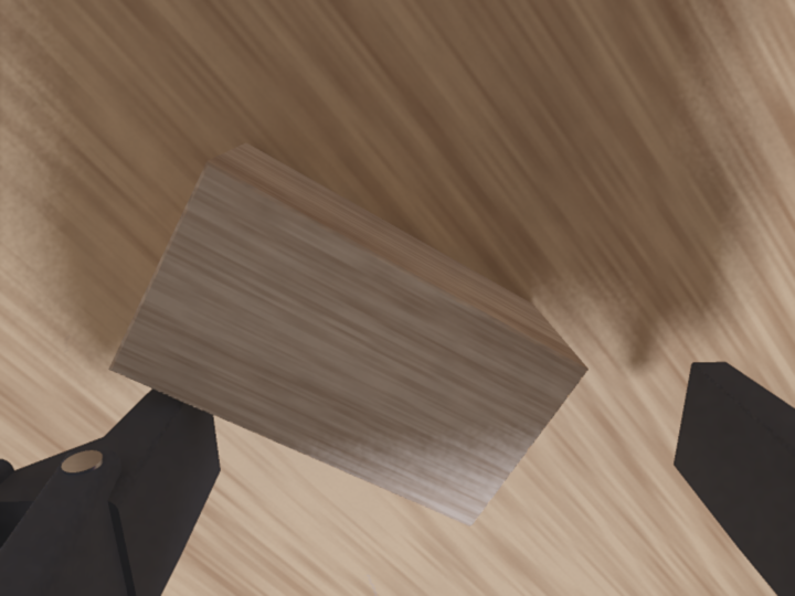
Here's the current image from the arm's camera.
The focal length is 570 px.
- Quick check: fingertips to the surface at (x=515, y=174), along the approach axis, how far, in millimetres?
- Approximately 21 mm.
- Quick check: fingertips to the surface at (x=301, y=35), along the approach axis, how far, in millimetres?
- Approximately 18 mm.
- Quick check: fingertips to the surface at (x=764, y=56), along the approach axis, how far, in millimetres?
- Approximately 23 mm.
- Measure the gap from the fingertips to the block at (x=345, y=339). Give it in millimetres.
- Looks like 31 mm.
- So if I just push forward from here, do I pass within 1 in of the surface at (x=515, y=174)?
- no
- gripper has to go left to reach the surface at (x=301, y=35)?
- yes
